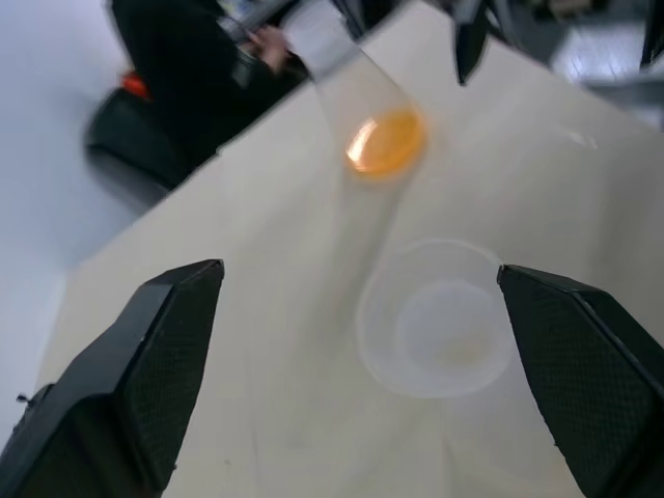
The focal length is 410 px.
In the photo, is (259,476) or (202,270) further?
(259,476)

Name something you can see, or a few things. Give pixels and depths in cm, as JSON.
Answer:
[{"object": "orange liquid", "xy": [384, 143], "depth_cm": 46.4}]

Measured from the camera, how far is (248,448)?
35.7 cm

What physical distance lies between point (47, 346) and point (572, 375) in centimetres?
84.0

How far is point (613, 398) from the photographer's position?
2.49 inches

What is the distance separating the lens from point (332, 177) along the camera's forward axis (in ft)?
1.691

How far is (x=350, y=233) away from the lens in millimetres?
437

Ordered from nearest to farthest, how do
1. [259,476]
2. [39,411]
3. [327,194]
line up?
[39,411] → [259,476] → [327,194]

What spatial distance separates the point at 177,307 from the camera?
7.3 centimetres

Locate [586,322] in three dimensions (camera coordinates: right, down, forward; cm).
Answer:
(4.4, 1.2, 6.9)

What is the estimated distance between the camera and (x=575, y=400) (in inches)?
2.83

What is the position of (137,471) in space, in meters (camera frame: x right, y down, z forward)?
(-0.030, 0.034, 0.063)

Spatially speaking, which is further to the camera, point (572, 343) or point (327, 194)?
point (327, 194)

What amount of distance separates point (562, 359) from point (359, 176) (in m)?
0.424

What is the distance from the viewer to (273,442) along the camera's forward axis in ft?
1.133

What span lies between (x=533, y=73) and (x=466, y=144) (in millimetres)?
109

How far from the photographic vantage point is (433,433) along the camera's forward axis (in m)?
0.269

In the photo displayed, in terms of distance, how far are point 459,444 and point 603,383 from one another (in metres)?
0.219
